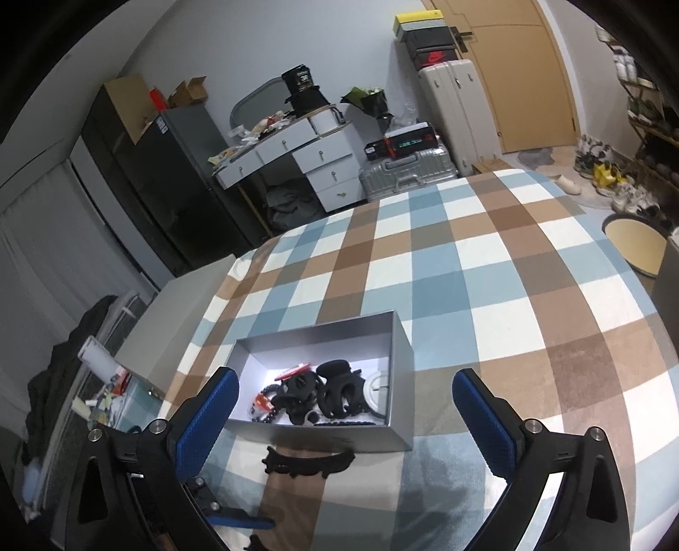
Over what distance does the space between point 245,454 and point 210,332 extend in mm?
293

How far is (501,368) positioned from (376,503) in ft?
0.487

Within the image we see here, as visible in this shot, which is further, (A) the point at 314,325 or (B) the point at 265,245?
(B) the point at 265,245

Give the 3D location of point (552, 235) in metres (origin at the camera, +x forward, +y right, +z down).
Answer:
(0.254, 0.263, -0.076)

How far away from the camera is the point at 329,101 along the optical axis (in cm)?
147.5

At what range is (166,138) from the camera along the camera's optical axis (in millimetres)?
1305

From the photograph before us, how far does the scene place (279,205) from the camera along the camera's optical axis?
1.807m

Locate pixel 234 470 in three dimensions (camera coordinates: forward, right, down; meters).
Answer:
(0.216, -0.122, 0.189)

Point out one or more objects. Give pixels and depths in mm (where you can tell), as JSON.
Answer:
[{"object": "bead bracelet", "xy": [271, 413]}, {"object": "grey open box", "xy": [399, 352], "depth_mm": 190}, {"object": "checked tablecloth", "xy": [488, 275], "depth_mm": 266}]

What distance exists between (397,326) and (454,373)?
7.0cm

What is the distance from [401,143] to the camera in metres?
1.063

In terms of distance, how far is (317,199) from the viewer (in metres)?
1.757

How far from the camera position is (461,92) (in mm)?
925

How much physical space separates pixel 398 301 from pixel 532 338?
0.158 m

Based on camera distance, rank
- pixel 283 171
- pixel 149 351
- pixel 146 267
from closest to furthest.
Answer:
pixel 149 351 → pixel 283 171 → pixel 146 267

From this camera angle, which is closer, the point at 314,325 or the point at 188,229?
the point at 314,325

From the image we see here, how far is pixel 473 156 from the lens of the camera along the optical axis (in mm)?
1151

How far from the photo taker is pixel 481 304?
0.799 feet
